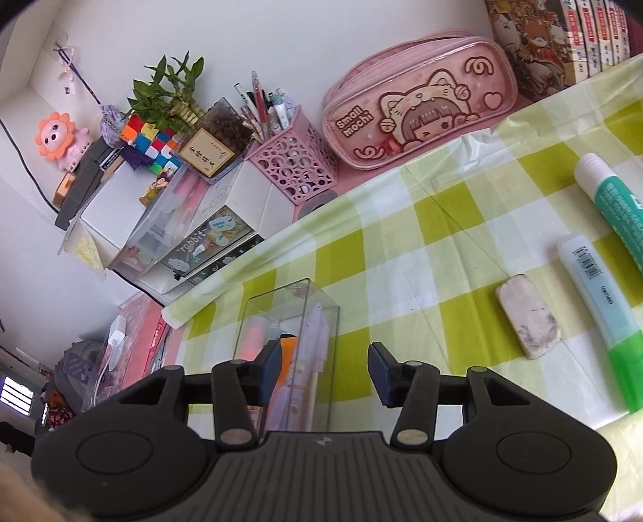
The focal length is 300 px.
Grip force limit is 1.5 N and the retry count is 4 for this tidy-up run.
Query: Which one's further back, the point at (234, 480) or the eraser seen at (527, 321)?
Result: eraser seen at (527, 321)
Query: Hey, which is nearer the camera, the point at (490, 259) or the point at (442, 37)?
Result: point at (490, 259)
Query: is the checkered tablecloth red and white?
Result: No, the tablecloth's checks are green and white.
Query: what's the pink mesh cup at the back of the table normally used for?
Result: Holding pens and pencils
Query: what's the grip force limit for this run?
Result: The grip force limit is 1.5 N.
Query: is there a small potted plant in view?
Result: Yes, there is
